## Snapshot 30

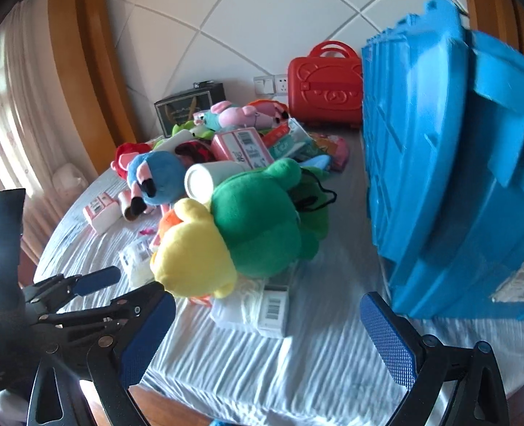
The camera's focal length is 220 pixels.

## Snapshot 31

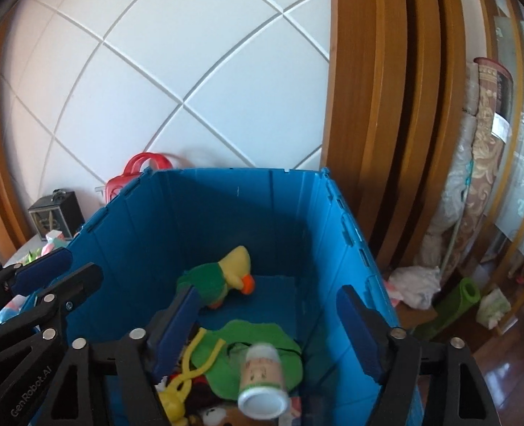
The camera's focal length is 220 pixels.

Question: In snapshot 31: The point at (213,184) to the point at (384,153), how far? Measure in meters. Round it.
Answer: 0.47

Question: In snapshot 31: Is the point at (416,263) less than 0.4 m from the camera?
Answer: nope

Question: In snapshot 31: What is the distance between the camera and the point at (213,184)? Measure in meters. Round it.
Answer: 0.47

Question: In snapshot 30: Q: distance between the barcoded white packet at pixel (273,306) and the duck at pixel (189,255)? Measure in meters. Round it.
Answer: 0.11

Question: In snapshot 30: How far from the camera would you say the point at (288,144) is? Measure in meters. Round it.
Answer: 0.42

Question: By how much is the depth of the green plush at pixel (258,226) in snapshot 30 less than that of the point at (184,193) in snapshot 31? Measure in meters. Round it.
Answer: 0.26

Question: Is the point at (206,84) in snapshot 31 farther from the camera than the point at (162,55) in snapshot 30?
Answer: nope

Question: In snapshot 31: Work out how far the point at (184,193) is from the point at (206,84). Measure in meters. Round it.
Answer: 0.34

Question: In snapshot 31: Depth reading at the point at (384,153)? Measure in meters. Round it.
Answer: 0.55

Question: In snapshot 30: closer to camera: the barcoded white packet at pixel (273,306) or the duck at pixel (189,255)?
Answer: duck

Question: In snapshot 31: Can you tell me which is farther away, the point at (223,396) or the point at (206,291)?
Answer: point at (206,291)

